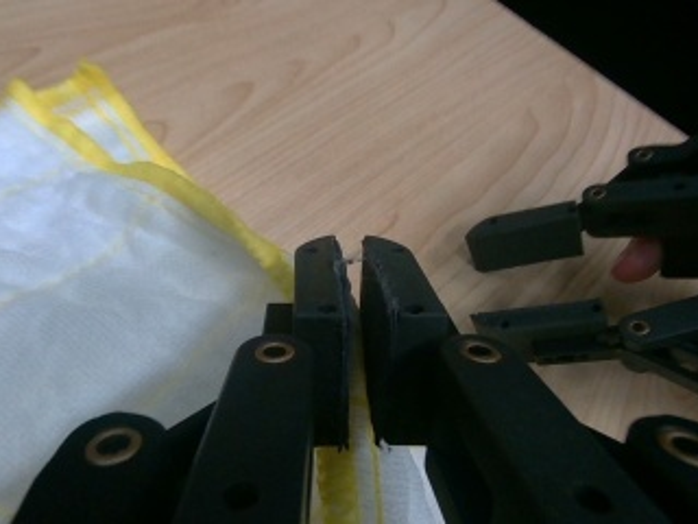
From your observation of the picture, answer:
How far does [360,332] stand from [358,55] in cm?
20.3

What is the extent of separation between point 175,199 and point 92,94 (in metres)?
0.062

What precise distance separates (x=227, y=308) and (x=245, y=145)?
0.077 meters

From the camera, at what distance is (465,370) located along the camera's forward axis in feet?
0.224

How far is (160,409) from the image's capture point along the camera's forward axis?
0.421 ft

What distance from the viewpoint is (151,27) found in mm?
217

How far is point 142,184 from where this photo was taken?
0.554 ft

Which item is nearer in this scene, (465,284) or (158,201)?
(158,201)

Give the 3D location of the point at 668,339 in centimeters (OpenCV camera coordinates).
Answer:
(8.7, 2.1, 13.8)

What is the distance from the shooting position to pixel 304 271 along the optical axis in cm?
9.4

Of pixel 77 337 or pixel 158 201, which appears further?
pixel 158 201

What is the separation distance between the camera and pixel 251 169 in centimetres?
19.1

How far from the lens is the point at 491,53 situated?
11.98 inches

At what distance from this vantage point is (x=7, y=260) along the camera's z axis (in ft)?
0.453

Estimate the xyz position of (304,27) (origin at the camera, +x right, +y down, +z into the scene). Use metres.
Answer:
(-0.025, -0.128, 0.256)

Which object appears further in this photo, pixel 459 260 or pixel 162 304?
pixel 459 260

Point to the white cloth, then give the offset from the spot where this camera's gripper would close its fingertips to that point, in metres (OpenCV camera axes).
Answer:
[7, 271], offset (-0.106, -0.003, 0.023)

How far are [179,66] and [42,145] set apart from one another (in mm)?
74
